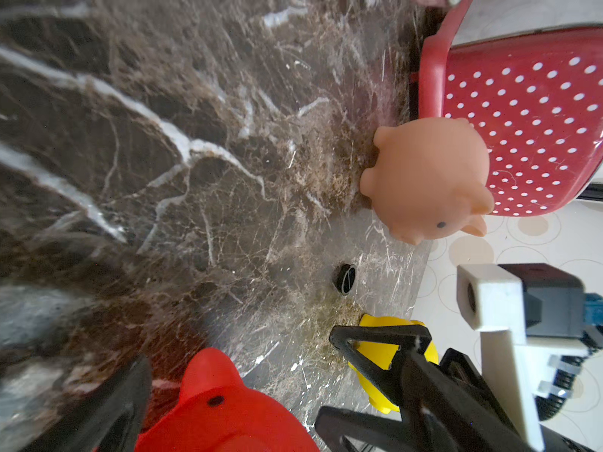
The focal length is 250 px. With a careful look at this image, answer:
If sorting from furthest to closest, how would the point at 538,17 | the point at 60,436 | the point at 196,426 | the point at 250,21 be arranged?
the point at 538,17 > the point at 250,21 > the point at 196,426 > the point at 60,436

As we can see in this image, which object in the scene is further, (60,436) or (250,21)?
(250,21)

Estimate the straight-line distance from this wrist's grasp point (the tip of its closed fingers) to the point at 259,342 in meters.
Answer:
0.105

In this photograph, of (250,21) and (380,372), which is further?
(380,372)

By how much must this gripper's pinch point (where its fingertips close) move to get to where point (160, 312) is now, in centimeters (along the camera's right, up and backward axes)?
(-6.0, 1.0, -2.5)

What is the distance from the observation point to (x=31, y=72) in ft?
0.223

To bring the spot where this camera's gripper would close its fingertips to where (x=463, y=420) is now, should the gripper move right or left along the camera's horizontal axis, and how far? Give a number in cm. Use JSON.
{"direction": "right", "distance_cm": 5.2}

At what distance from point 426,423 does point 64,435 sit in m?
0.103

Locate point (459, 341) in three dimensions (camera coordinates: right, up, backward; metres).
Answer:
(0.430, -0.297, -0.751)

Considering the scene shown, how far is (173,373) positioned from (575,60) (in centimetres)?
40.7

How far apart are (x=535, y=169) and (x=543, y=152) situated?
2.4 centimetres

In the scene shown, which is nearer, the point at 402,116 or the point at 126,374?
the point at 126,374

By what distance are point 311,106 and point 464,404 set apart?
172 mm

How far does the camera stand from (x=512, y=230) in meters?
0.775

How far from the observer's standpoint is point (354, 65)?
0.223m

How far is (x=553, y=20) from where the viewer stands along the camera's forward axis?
27.1 centimetres

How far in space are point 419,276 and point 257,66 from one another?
710mm

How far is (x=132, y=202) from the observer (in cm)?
9.9

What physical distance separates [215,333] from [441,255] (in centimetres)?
82.8

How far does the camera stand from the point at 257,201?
16.0 cm

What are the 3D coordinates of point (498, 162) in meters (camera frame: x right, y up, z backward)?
(0.252, 0.078, -0.359)

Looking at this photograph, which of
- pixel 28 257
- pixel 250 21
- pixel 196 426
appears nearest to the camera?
pixel 28 257

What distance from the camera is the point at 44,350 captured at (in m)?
0.084

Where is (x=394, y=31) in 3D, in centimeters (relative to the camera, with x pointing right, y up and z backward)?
(9.4, 18.8, -27.4)

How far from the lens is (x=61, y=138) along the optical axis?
0.077 metres

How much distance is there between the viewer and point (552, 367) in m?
0.159

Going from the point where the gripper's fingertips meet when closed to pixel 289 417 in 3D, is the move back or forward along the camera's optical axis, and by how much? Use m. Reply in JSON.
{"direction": "forward", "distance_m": 0.026}
